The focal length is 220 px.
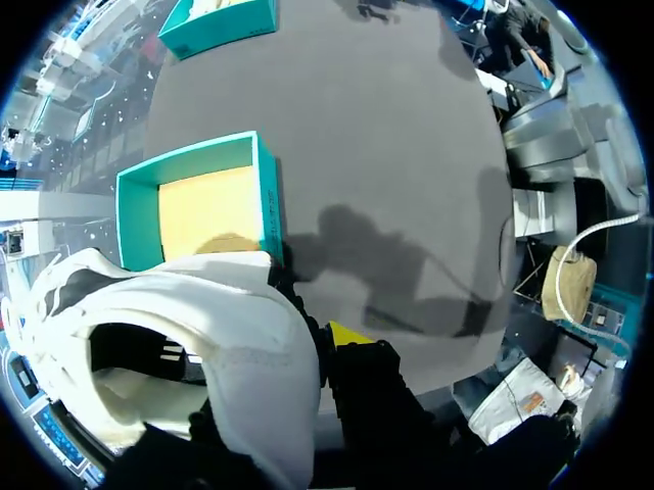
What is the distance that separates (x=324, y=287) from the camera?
0.424 metres

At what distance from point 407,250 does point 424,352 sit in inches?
10.69

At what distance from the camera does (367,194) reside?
0.407m

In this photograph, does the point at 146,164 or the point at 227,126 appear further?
the point at 227,126

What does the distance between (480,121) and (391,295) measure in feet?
1.708

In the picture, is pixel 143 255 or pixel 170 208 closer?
pixel 143 255

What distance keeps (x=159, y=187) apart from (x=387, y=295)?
0.569m

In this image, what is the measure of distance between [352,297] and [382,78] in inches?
19.96

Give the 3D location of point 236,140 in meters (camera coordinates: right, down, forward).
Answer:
(-0.118, -0.148, 0.267)

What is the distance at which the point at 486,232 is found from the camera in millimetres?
416

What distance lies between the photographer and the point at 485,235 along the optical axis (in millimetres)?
416

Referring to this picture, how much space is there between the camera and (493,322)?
1.446 feet

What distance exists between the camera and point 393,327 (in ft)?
1.428

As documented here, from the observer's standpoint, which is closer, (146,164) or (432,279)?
(146,164)

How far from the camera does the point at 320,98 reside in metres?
0.386

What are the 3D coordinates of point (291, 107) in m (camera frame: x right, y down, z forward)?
(-0.059, -0.288, 0.388)

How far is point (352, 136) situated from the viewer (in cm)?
39.6

